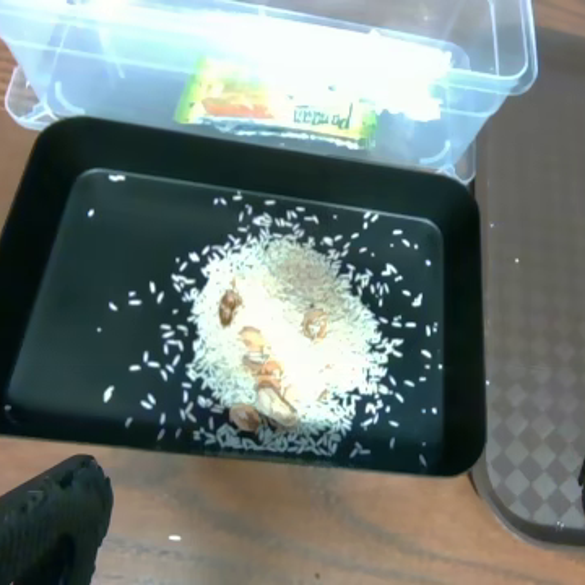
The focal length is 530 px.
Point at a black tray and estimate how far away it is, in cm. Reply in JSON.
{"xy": [49, 348], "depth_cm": 29.7}
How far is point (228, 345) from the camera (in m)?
0.312
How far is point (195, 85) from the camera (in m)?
0.323
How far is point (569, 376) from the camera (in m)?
0.346
